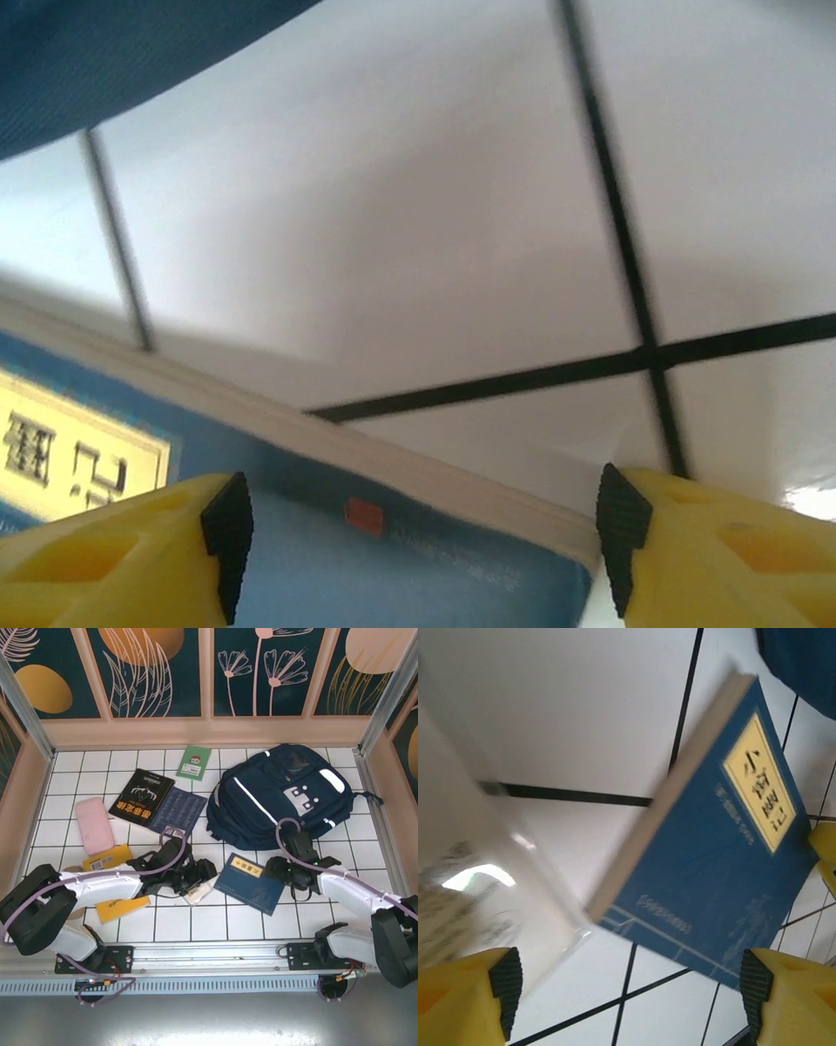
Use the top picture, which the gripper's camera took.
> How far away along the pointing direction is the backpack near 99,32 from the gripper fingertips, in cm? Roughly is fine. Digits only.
4
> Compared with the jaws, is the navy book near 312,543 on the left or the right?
left
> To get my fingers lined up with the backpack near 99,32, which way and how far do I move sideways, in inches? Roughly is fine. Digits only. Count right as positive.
-2
